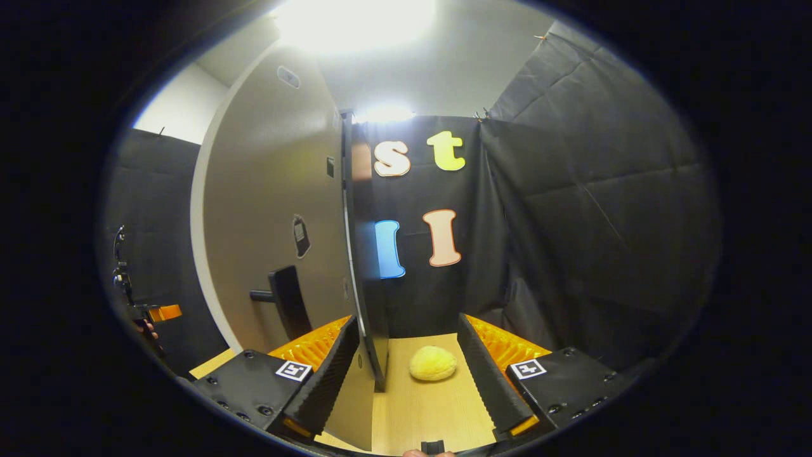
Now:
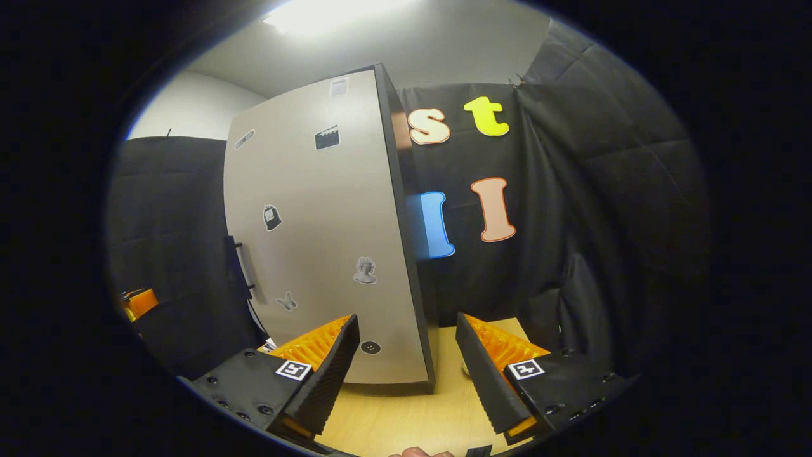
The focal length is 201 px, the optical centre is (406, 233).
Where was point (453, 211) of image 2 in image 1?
[405, 238]
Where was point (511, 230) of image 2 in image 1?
[457, 256]
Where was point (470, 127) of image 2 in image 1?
[429, 161]
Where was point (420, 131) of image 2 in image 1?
[384, 163]
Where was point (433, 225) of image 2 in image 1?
[386, 249]
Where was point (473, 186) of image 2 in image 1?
[425, 217]
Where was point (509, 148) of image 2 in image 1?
[462, 182]
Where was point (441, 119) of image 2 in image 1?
[404, 152]
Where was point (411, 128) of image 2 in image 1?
[375, 160]
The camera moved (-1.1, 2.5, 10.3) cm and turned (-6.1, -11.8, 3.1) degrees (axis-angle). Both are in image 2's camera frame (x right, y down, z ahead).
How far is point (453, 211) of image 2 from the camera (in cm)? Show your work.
In image 1: (405, 238)
Lens distortion: small
Without the rotation = (405, 238) rotated by (6.1, 11.8, -3.1) degrees = (447, 215)
Disparity in x = 447 - 453 = -6 px, too small to triangulate
Estimated depth: about 80.9 cm
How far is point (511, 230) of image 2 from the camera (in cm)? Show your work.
In image 1: (457, 256)
Lens distortion: too large to triangulate
Estimated depth: about 80.9 cm
